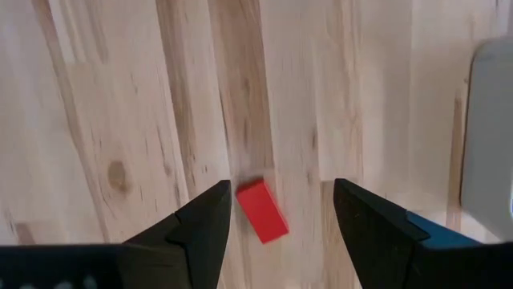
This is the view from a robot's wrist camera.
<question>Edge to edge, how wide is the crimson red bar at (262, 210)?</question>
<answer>about 3.2 centimetres</answer>
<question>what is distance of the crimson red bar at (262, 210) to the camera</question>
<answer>about 24.9 centimetres</answer>
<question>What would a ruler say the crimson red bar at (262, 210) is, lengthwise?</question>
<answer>about 6.5 centimetres</answer>
